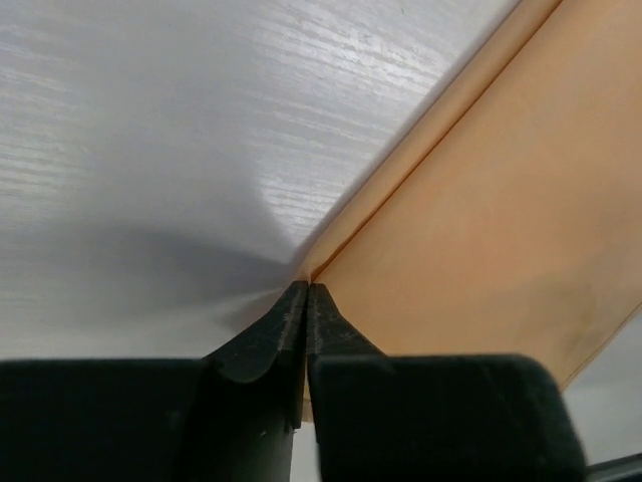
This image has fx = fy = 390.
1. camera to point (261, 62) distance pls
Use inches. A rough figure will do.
4 inches.
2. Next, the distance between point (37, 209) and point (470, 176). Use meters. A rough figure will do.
0.15 meters.
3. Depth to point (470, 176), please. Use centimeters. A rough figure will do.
16 centimeters.
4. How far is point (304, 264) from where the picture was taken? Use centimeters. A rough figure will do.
15 centimeters.
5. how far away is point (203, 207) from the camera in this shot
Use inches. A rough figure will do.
5 inches.
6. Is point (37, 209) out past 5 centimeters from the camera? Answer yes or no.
Yes.
